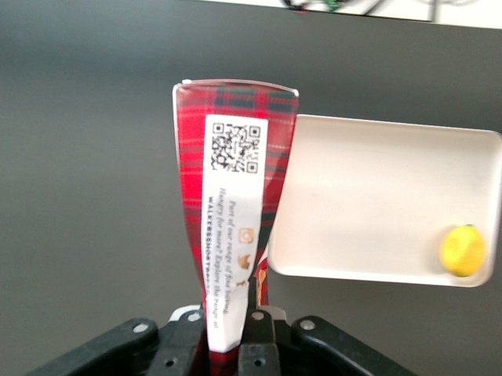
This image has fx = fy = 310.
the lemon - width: 0.075 m
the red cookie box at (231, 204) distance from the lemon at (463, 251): 0.515 m
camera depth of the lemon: 0.475 m
